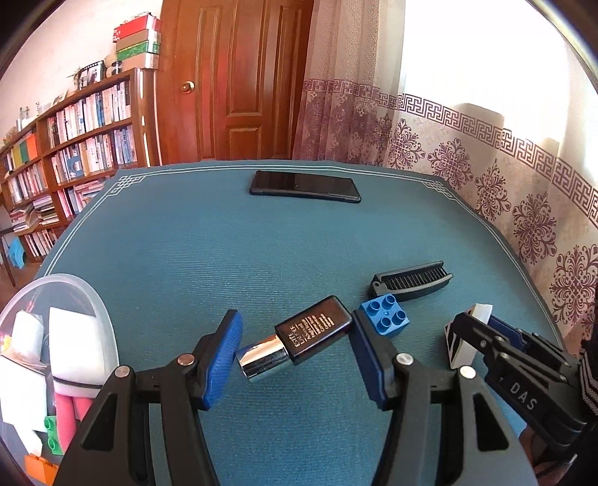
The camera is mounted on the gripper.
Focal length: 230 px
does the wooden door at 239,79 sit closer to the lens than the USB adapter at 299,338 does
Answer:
no
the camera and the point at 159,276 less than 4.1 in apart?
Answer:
no
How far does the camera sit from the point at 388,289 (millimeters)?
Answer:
182 mm from the camera.
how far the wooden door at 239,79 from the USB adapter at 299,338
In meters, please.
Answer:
Roughly 1.248 m in a straight line.
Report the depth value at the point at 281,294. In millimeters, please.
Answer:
191 mm, roughly.
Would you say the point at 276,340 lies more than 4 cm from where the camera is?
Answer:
yes
